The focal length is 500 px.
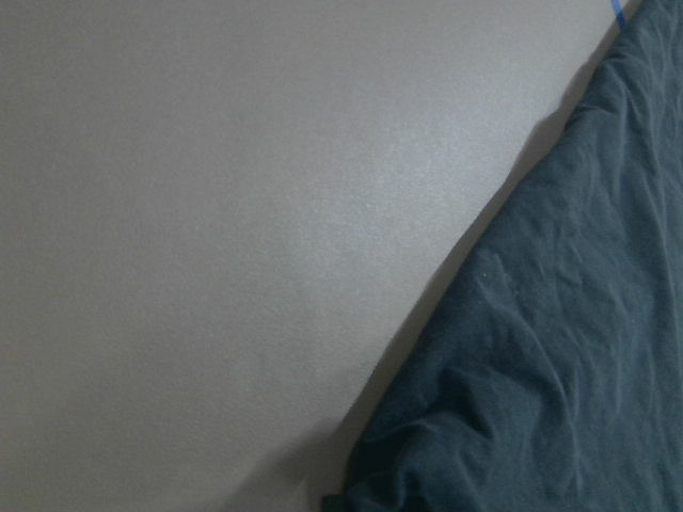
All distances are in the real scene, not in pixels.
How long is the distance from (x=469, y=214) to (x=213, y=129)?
0.382 ft

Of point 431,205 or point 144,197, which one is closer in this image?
point 144,197

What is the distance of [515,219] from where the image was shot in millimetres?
224

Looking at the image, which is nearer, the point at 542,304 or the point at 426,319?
the point at 426,319

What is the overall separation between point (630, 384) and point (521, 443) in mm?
112

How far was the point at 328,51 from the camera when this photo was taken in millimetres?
173

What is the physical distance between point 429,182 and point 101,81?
0.404ft

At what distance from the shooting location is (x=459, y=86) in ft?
0.698

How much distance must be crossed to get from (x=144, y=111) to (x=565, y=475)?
0.709 ft

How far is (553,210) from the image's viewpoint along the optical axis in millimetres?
235

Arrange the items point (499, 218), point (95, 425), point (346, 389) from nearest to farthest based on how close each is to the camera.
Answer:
point (95, 425)
point (346, 389)
point (499, 218)

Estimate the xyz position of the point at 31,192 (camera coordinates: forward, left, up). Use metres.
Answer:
(0.121, 0.076, 0.016)

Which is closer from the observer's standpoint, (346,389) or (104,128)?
(104,128)

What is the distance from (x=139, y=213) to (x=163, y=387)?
0.160 ft

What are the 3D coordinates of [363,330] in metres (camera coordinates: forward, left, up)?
(0.181, -0.008, -0.026)

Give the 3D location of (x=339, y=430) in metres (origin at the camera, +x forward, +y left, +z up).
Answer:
(0.175, 0.001, -0.061)

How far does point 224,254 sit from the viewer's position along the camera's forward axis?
5.92 inches

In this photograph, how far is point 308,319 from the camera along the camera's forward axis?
16.8cm

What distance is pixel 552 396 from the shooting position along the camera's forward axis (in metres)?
0.209

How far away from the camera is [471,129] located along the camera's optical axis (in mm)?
217

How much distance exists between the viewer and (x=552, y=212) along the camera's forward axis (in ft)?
0.769

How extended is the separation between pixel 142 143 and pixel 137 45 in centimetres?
2.7

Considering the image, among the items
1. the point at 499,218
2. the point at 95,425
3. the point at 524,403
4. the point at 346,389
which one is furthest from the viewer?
the point at 499,218
